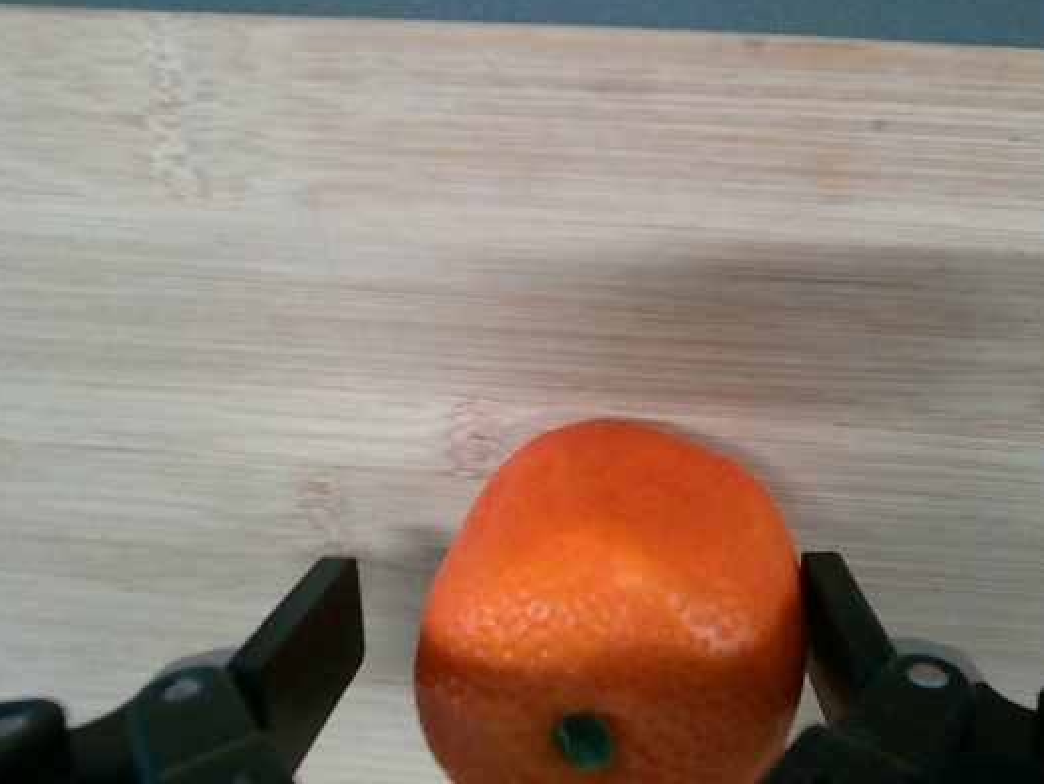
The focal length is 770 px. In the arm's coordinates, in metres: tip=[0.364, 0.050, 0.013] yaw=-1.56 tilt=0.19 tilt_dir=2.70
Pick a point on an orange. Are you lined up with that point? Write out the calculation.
Orange: pixel (611, 633)
Where the gripper would land: (588, 587)
Offset right in the image ≈ 0.011 m
Offset up in the image ≈ 0.026 m, after correcting for the viewing angle (in raw pixels, the point is below the landing spot)
Image right, in the arm's axes = (cos(yaw), sin(yaw)) = (cos(-1.56), sin(-1.56)) = (0.011, -1.000)
Image up, in the arm's axes = (-sin(yaw), cos(yaw)) = (1.000, 0.011)
Move = offset right · image right + offset up · image up = 0.011 · (0.011, -1.000) + 0.026 · (1.000, 0.011) = (0.026, -0.011) m
Target = tip + move = (0.364, 0.050) + (0.026, -0.011) = (0.390, 0.039) m
Distance to move = √(0.026² + (-0.011)²) = 0.028 m
Lined up (within 0.02 m)? 0.028 ≥ 0.02, so no
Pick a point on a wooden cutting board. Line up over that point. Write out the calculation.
Wooden cutting board: pixel (315, 261)
Where the gripper would land: (588, 587)
Offset right in the image ≈ -0.052 m
Offset up in the image ≈ 0.074 m
Image right, in the arm's axes = (cos(yaw), sin(yaw)) = (cos(-1.56), sin(-1.56)) = (0.011, -1.000)
Image up, in the arm's axes = (-sin(yaw), cos(yaw)) = (1.000, 0.011)
Move = offset right · image right + offset up · image up = -0.052 · (0.011, -1.000) + 0.074 · (1.000, 0.011) = (0.073, 0.053) m
Target = tip + move = (0.364, 0.050) + (0.073, 0.053) = (0.437, 0.103) m
Distance to move = √(0.073² + 0.053²) = 0.090 m
Lined up before the move (within 0.02 m)? 0.090 ≥ 0.02, so no
